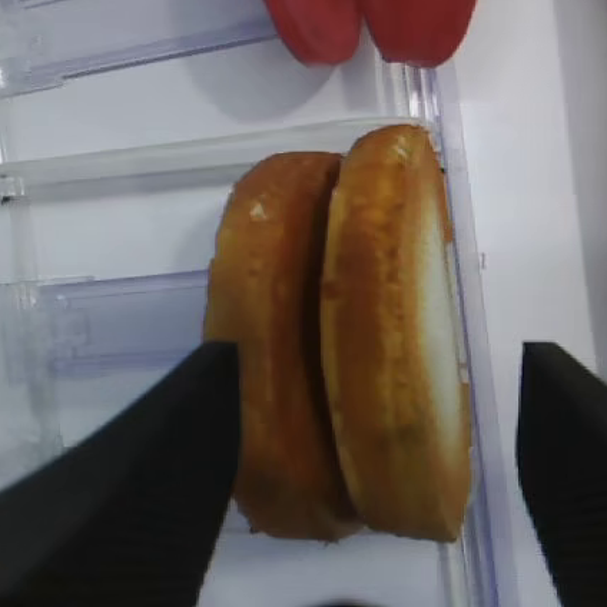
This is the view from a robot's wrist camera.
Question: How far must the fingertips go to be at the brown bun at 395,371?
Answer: About 0.9 cm

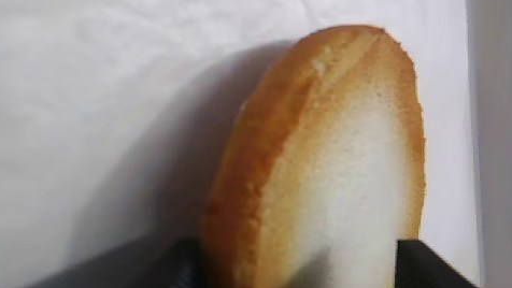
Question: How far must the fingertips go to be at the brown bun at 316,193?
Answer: About 1.9 cm

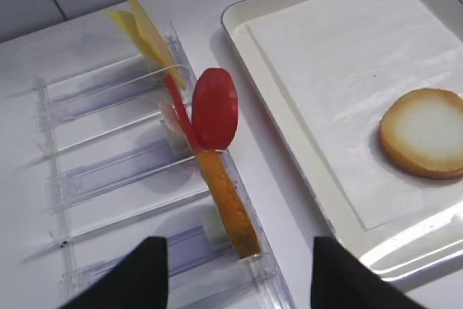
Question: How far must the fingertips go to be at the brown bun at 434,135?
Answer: About 32.2 cm

